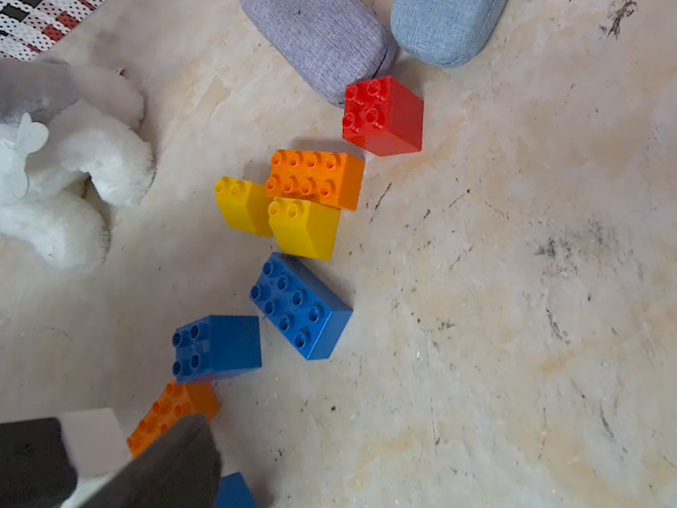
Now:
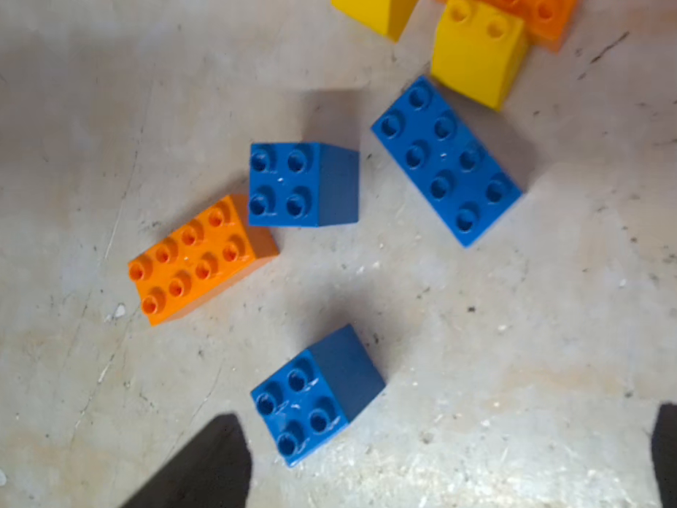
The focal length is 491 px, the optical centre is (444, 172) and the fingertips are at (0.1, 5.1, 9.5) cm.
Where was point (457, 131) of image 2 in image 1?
[291, 282]
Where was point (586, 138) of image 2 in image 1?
[380, 259]
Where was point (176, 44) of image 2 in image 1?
[158, 281]
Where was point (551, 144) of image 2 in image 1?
[361, 271]
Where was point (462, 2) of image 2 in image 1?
[276, 202]
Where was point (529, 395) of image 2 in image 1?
[377, 466]
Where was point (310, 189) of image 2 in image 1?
[205, 349]
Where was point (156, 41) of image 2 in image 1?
[148, 283]
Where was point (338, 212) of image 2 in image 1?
[231, 361]
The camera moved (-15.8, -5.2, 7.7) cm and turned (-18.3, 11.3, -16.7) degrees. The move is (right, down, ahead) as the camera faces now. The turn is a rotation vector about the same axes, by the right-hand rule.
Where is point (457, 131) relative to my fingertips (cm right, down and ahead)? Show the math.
Match in image 1: (291, 282)
Lens distortion: small
Without the rotation = (291, 282) rotated by (18.3, -11.3, 16.7) degrees = (174, 60)
Shift in x = 174 − 457 = -283 px
Pixels from centre = 174 − 444 = -270 px
Depth = (focal length × move right − pixels from centre × move ahead) ÷ shift = (491 × (-15.8) − (-270) × 7.7) ÷ (-283) = (-7757.8 − (-2079)) ÷ (-283) = -5678.8 ÷ (-283) = 20.1 cm
Right of the camera ≈ 0.5 cm
Down from the camera ≈ -1.5 cm
From the fingertips = (right, down, depth) − fingertips = (0.5, -1.5, 20.1) − (0.1, 5.1, 9.5) = (0.4, -6.6, 10.6) cm
Between the fingers? no
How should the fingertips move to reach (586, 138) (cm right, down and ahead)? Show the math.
Match in image 1: (380, 259)
Lens distortion: small
Without the rotation = (380, 259) rotated by (18.3, -11.3, 16.7) degrees = (278, 65)
Shift in x = 278 − 586 = -308 px
Pixels from centre = 278 − 444 = -166 px
Depth = (focal length × move right − pixels from centre × move ahead) ÷ shift = (491 × (-15.8) − (-166) × 7.7) ÷ (-308) = (-7757.8 − (-1278.2)) ÷ (-308) = -6479.6 ÷ (-308) = 21.0 cm
Right of the camera ≈ 6.1 cm
Down from the camera ≈ -1.3 cm
From the fingertips = (right, down, depth) − fingertips = (6.1, -1.3, 21.0) − (0.1, 5.1, 9.5) = (6.0, -6.4, 11.5) cm
Between the fingers? no
